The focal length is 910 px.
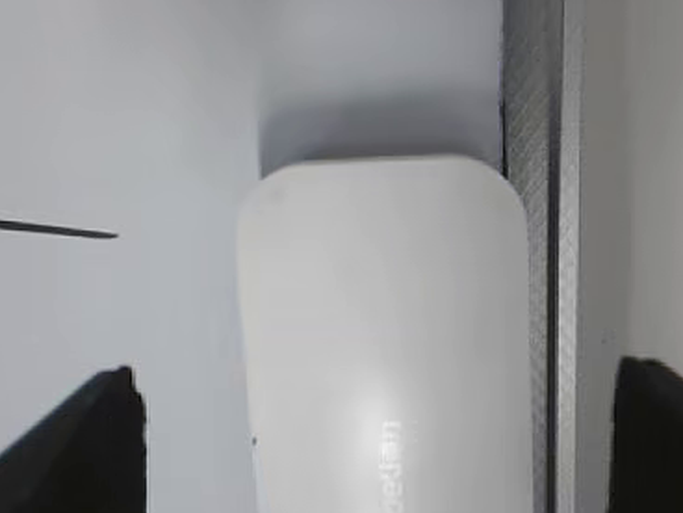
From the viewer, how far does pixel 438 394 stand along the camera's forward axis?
9.17 inches

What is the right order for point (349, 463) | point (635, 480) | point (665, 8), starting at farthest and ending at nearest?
point (349, 463)
point (665, 8)
point (635, 480)

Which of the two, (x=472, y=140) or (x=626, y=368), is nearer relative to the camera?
(x=626, y=368)

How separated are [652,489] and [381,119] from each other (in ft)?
0.42

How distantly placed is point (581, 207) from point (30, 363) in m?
0.15

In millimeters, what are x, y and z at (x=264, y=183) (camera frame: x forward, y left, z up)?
(220, 19, 18)

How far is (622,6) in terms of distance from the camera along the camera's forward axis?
205 mm

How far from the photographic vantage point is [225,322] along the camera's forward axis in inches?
9.18

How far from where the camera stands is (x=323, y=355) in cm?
23.2

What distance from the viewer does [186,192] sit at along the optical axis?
0.22 meters

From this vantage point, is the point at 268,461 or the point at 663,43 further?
the point at 268,461

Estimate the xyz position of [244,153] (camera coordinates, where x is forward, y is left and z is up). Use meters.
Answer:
(0.219, 0.023, 0.025)

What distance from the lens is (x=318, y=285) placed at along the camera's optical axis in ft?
0.74

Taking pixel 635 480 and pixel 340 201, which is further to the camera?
pixel 340 201

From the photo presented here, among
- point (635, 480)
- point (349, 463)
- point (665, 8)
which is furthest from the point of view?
point (349, 463)

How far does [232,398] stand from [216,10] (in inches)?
3.86

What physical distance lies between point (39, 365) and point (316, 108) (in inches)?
3.92

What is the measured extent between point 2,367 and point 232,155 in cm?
8.5

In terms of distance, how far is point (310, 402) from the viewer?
23.7 centimetres

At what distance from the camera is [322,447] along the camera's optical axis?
240mm

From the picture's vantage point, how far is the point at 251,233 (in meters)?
0.22

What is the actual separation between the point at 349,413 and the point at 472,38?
100 mm

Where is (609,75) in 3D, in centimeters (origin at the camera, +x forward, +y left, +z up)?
(21.0, -6.3, 4.2)
